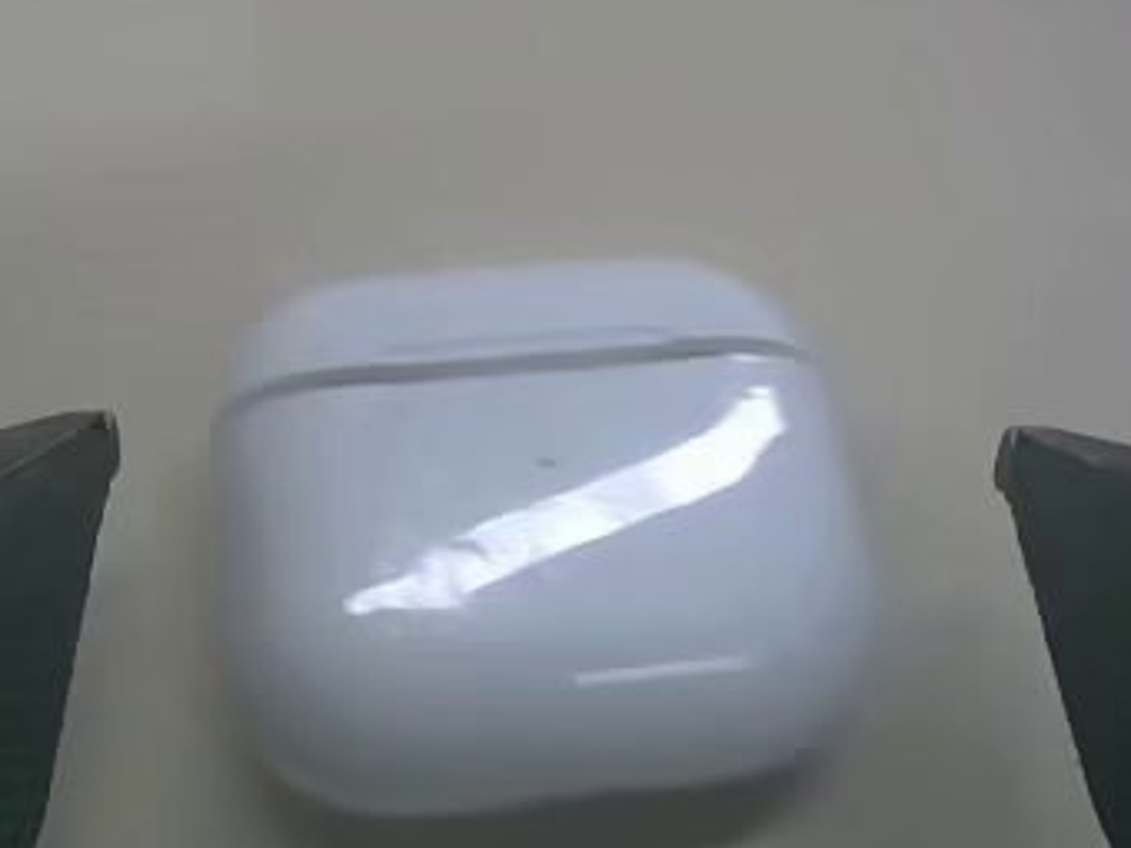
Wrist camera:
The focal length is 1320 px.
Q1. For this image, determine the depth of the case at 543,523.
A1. 9.0 cm

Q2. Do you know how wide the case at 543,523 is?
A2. 4.4 cm

